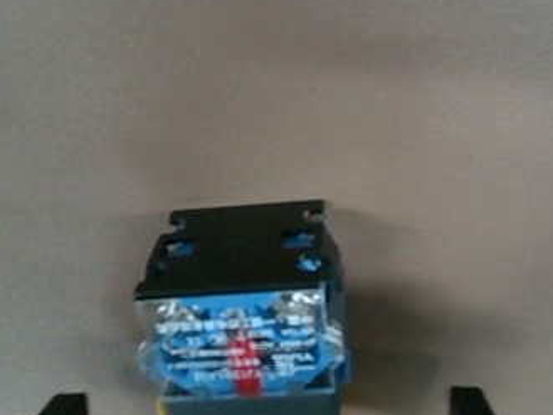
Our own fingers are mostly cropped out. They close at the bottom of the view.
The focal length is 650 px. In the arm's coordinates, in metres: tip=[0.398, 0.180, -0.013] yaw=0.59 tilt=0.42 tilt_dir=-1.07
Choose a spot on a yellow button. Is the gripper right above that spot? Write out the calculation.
Yellow button: at (247, 345)
Spot straight below the gripper: (272, 408)
Gap right in the picture ≈ 0.000 m
Gap up in the picture ≈ 0.049 m
Picture right, in the arm's axes = (cos(yaw), sin(yaw)) = (cos(0.59), sin(0.59)) = (0.831, 0.556)
Picture up, in the arm's axes = (-sin(yaw), cos(yaw)) = (-0.556, 0.831)
Move = gap right * picture right + gap up * picture up = 0.000 * (0.831, 0.556) + 0.049 * (-0.556, 0.831) = (-0.027, 0.041) m
Goal = tip + move = (0.398, 0.180) + (-0.027, 0.041) = (0.371, 0.221) m
Length of the move = sqrt((-0.027)^2 + 0.041^2) = 0.049 m
Lined up (within 0.02 m)? 0.049 >= 0.02, so no
